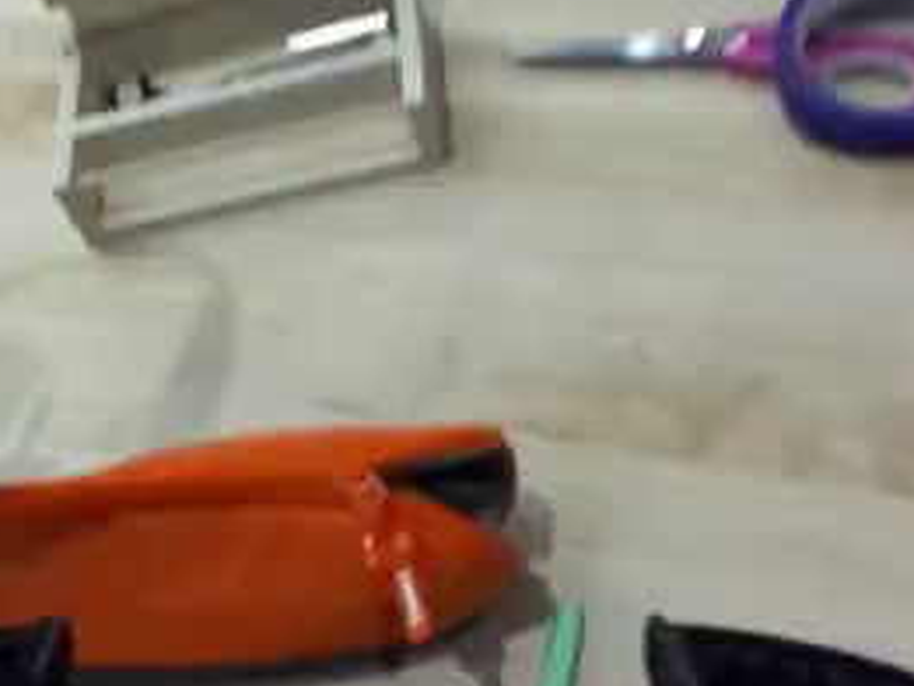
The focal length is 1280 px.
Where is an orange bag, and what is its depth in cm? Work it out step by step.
Location: (281, 547)
Opposite edges: (204, 445), (233, 671)
Size in the image = sqrt((233 - 204)**2 + (671 - 445)**2) = 228 px
Real size ~ 8.2 cm
Depth = focal length * real size / size in the image = 1280 * 8.2 / 228 = 46.0 cm
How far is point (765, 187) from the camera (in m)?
0.552
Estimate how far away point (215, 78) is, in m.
0.670
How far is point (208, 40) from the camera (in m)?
0.666
